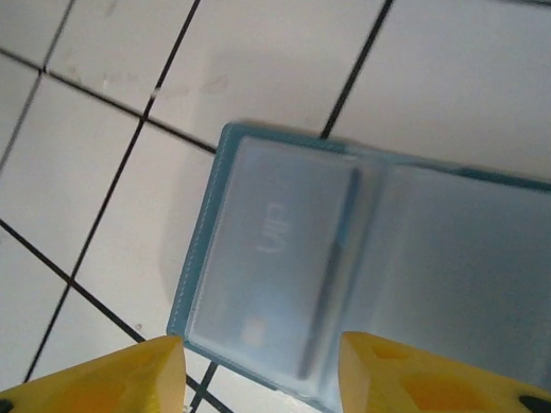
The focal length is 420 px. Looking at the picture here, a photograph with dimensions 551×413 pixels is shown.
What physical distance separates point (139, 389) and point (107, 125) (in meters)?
0.197

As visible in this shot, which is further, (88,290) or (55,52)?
(55,52)

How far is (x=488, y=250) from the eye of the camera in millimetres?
145

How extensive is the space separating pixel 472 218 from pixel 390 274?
1.36 inches

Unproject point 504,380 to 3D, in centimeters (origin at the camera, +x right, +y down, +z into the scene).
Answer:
(3.7, 2.8, 6.9)

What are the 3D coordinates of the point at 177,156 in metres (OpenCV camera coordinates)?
(-0.050, -0.025, 0.210)

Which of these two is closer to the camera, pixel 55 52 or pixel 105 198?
pixel 105 198

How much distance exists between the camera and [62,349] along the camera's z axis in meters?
0.223

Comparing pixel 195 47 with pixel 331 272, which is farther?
pixel 195 47

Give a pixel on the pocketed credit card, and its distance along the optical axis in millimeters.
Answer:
[267, 251], 175 millimeters

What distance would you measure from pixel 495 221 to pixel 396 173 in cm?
3.8

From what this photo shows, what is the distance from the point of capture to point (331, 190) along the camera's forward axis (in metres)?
0.169

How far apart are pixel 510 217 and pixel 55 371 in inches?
9.08

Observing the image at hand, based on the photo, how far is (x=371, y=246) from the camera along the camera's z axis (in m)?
0.160

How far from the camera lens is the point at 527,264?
0.140 meters

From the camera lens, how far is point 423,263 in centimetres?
15.3

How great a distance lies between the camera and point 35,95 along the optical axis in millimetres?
262

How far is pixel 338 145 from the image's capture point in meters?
0.176
